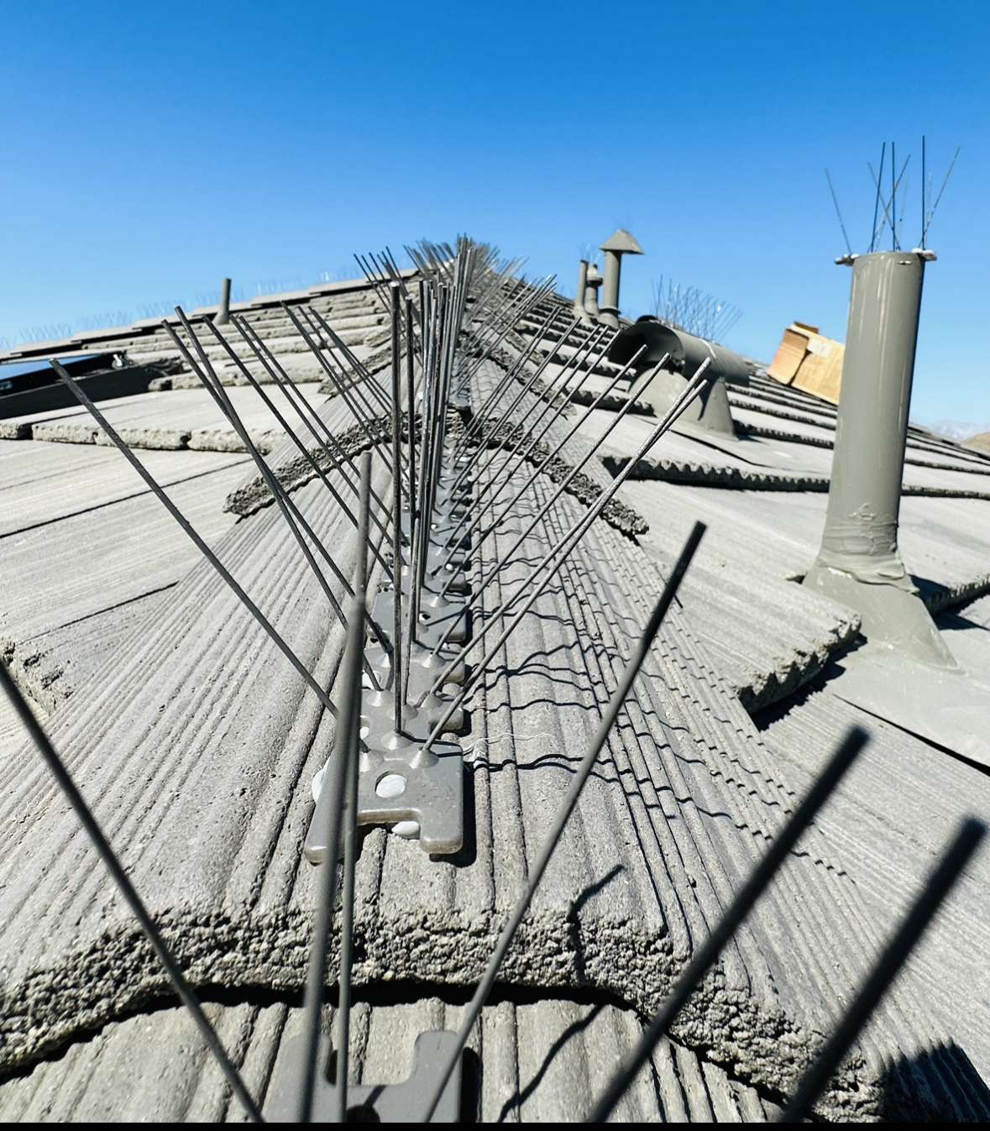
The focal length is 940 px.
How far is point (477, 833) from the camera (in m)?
0.248
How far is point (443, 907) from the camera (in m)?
0.220
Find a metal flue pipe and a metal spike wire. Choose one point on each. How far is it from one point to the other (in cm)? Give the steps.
Metal flue pipe: at (876, 458), depth ≈ 80.0 cm
Metal spike wire: at (350, 830), depth ≈ 18.0 cm
Gap in the image plane ≈ 37.9 cm
Depth gap = 80.0 - 18.0 = 62.0 cm
Total distance = √(gap in the image plane² + depth gap²) = √(37.9² + 62.0²) = 72.7 cm
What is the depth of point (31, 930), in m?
0.214
